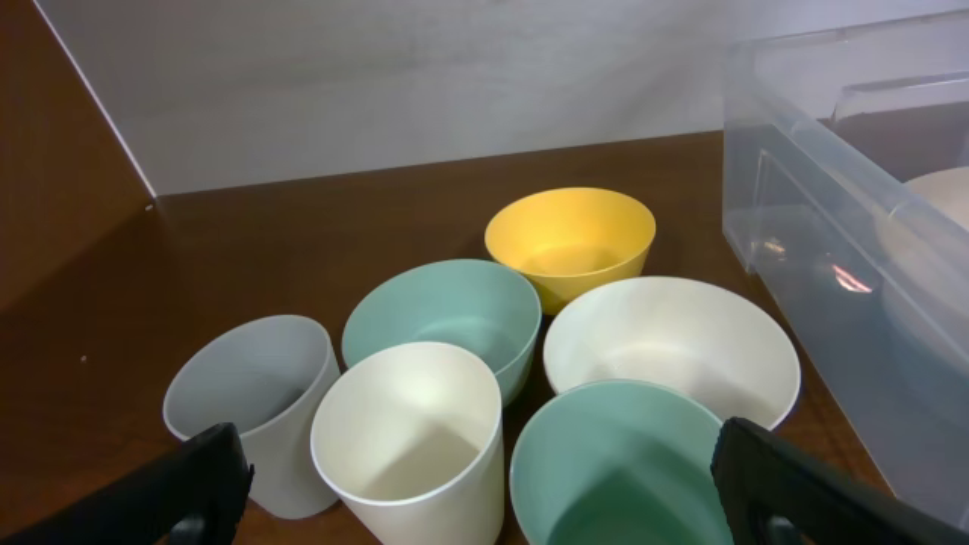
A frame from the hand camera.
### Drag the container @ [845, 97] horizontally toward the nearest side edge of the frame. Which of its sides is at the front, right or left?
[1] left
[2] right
2

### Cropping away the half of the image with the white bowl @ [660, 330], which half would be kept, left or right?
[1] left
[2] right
1

